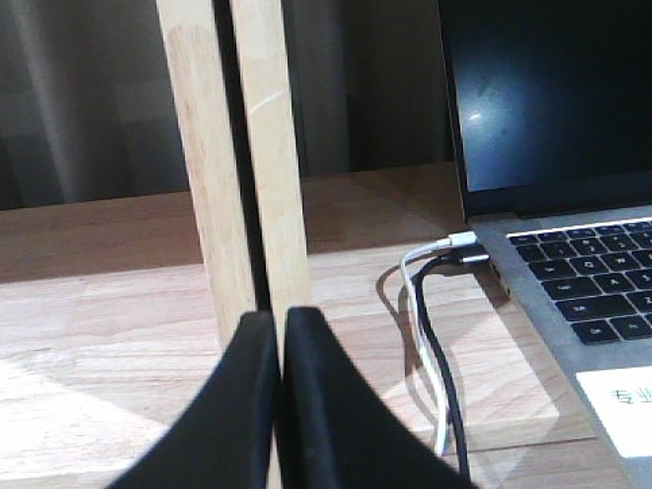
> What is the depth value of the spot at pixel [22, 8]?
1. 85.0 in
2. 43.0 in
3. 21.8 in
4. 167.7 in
3
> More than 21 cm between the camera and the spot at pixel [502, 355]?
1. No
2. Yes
2
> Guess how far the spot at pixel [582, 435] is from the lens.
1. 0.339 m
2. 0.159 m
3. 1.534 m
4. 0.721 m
1
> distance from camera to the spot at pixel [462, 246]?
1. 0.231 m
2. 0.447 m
2
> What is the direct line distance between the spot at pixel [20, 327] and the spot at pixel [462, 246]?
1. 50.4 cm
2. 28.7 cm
2
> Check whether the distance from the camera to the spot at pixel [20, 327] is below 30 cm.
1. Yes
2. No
2
